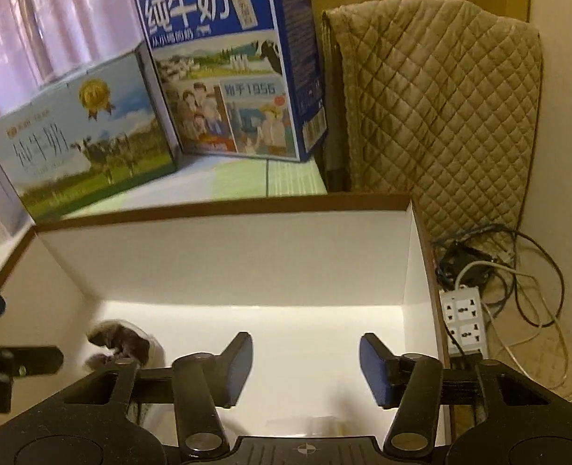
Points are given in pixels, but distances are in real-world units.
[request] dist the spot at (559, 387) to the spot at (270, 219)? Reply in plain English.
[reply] The distance of the spot at (559, 387) from the spot at (270, 219) is about 59.7 cm.
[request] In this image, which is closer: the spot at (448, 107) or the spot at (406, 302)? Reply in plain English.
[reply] Of the spot at (448, 107) and the spot at (406, 302), the shallower in depth is the spot at (406, 302).
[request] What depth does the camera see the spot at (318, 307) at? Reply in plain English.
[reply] Relative to the camera, the spot at (318, 307) sits at a depth of 29.1 cm.
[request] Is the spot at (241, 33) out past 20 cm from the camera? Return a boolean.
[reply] true
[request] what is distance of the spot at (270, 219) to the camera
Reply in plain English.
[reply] The photo places the spot at (270, 219) at a depth of 23.2 cm.
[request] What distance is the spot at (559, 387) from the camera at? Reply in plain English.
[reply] In this image, the depth of the spot at (559, 387) is roughly 43.6 cm.
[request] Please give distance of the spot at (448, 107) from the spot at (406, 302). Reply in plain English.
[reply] Going straight from the spot at (448, 107) to the spot at (406, 302) covers 41.9 cm.
